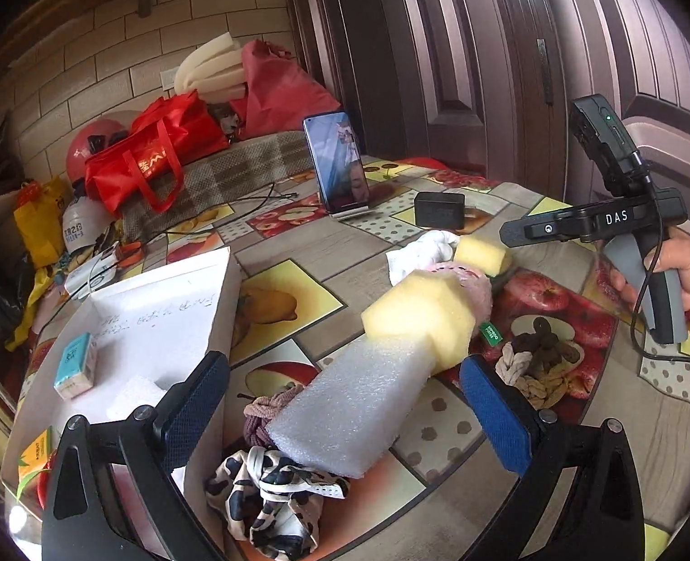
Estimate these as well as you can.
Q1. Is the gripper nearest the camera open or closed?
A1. open

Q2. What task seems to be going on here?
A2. sorting items into a box

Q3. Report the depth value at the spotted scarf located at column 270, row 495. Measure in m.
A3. 0.091 metres or so.

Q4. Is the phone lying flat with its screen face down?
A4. No, the phone is propped upright with its screen showing.

